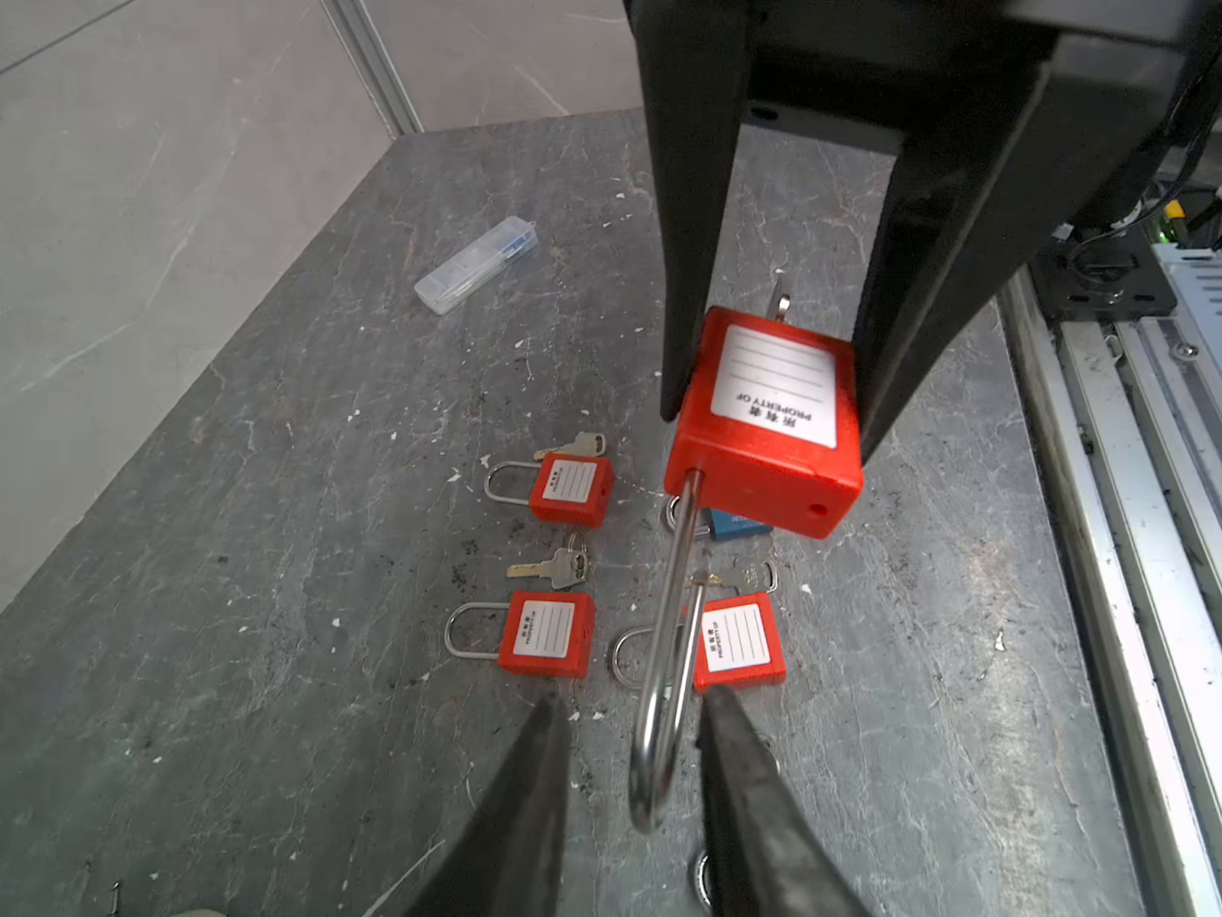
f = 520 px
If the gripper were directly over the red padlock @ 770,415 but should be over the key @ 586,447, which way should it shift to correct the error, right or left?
left

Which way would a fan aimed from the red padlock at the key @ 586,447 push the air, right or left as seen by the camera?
left

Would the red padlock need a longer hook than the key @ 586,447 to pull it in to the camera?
no

